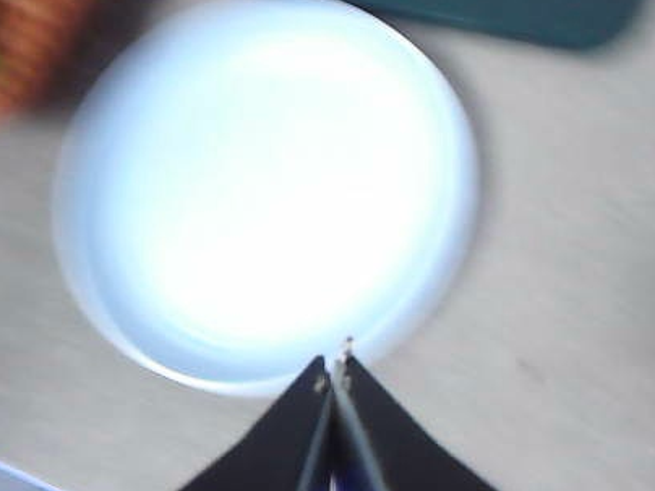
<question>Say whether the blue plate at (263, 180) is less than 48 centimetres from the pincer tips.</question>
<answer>Yep.</answer>
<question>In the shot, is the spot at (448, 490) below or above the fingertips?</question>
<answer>Below.</answer>
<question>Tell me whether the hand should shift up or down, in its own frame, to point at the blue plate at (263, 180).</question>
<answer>Down.</answer>
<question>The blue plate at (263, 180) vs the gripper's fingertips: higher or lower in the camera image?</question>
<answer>Higher.</answer>
